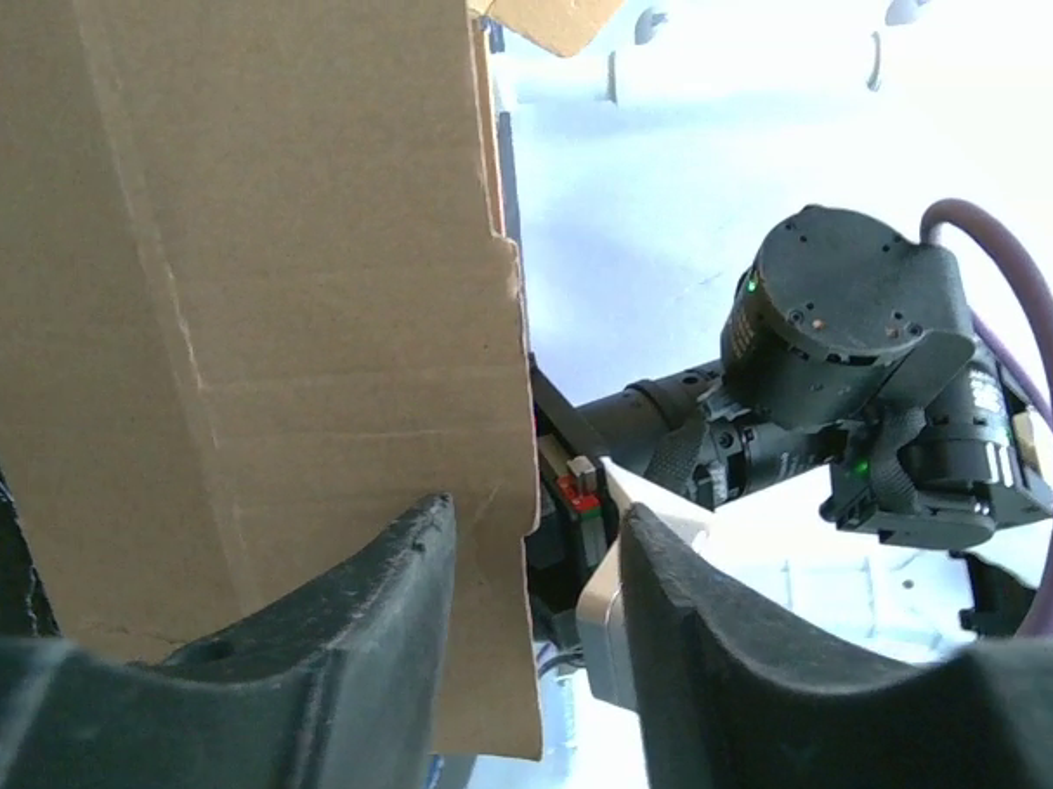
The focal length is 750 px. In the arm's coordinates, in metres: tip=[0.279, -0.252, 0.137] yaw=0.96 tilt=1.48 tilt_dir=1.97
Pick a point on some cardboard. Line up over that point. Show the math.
Cardboard: at (188, 172)
Going straight down, the gripper lands at: (108, 511)
Error right in the picture ≈ -0.041 m (measured in the arm's xy plane; from this camera angle, the point appears right of the landing spot)
Error up in the picture ≈ 0.055 m
Picture right, in the arm's axes = (cos(yaw), sin(yaw)) = (cos(0.96), sin(0.96)) = (0.574, 0.819)
Picture up, in the arm's axes = (-sin(yaw), cos(yaw)) = (-0.819, 0.574)
Move = error right × picture right + error up × picture up = -0.041 × (0.574, 0.819) + 0.055 × (-0.819, 0.574) = (-0.069, -0.002) m
New position = tip + move = (0.279, -0.252) + (-0.069, -0.002) = (0.210, -0.254) m
Length of the move = √((-0.069)² + (-0.002)²) = 0.069 m
Lined up before moving (within 0.02 m)? 0.069 ≥ 0.02, so no
